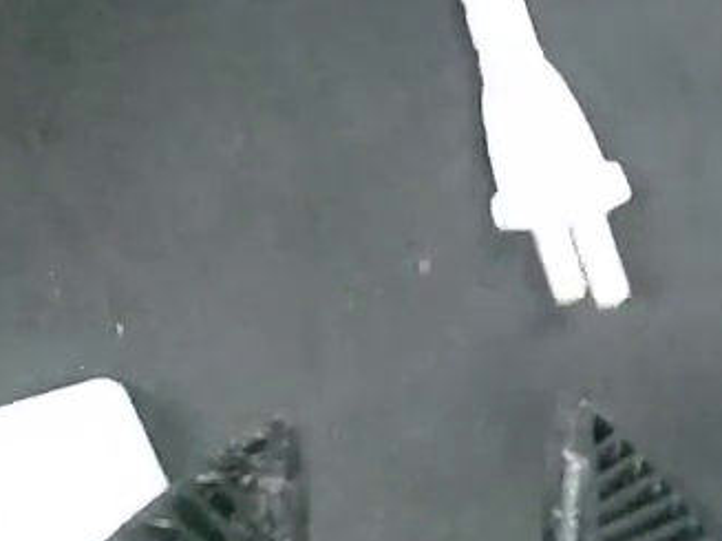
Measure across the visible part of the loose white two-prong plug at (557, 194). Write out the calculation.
Actual size ≈ 5.5 cm
Endpoints: (468, 31), (618, 304)
Size in pixels = √((618 - 468)² + (304 - 31)²) = 311 px
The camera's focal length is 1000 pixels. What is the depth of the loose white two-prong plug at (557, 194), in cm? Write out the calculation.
Depth = focal length × actual size / size in pixels = 1000 × 5.5 / 311 = 17.7 cm
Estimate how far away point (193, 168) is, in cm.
16.8
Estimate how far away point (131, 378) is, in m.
0.182
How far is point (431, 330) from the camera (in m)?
0.182
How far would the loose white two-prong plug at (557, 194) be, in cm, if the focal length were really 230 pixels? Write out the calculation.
Depth = focal length × actual size / size in pixels = 230 × 5.5 / 311 = 4.1 cm
